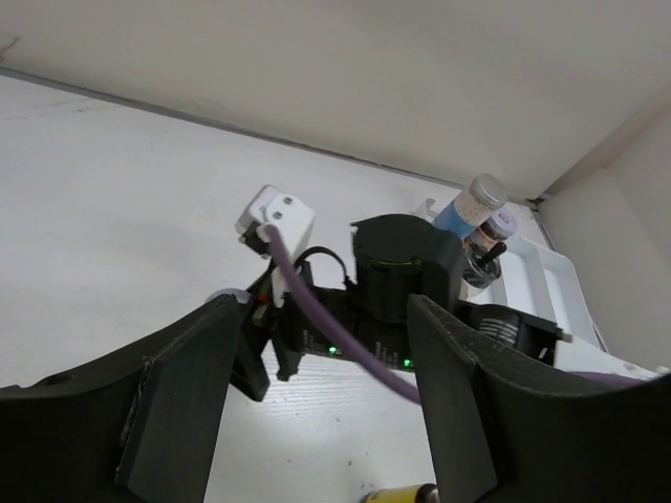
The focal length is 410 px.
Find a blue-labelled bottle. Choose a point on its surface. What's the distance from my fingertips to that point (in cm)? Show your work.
Where the fingertips would meet: pixel (322, 302), depth ≈ 14.9 cm
Blue-labelled bottle: pixel (483, 196), depth ≈ 59.5 cm
Ahead = object depth − fingertip depth = 59.5 − 14.9 = 44.6 cm
Right of the fingertips ≈ 21.7 cm
Down from the fingertips ≈ -10.5 cm
Total distance = √(ahead² + right² + down²) = √(44.6² + 21.7² + (-10.5)²) = 50.7 cm
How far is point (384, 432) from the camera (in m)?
0.484
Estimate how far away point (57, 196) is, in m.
0.463
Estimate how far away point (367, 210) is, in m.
0.687
